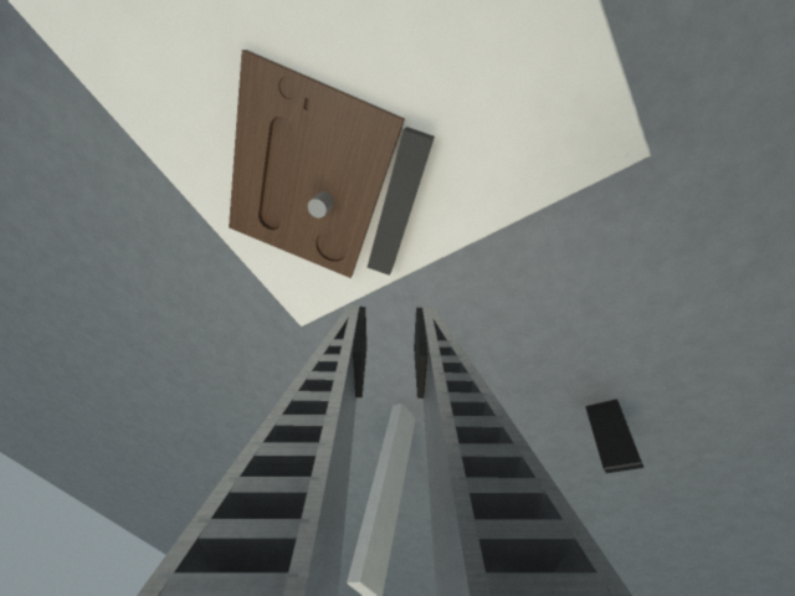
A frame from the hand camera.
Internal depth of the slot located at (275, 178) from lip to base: 9 mm
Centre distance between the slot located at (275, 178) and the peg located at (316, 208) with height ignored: 65 mm
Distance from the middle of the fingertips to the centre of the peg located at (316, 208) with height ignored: 174 mm
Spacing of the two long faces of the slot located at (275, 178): 31 mm
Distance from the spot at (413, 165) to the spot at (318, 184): 120 mm
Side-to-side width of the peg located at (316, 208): 22 mm
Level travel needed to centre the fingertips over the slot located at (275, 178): 222 mm
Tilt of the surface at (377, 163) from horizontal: 0 degrees
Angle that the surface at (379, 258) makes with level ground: 0 degrees
